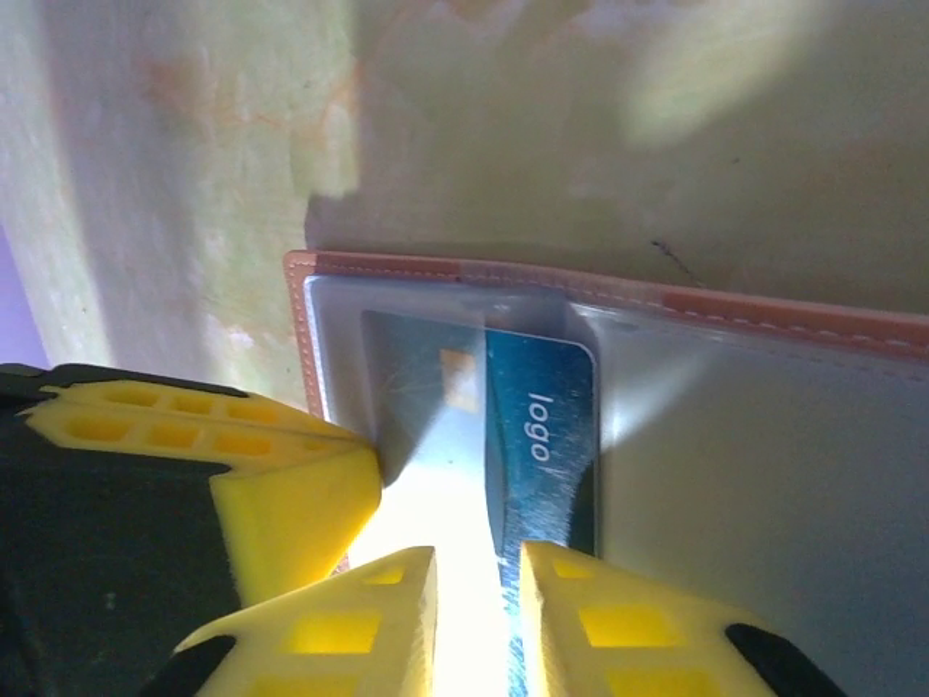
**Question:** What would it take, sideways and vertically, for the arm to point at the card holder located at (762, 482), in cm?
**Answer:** right by 3.8 cm, then up by 2.4 cm

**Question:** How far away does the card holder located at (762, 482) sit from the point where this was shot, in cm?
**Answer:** approximately 7.6 cm

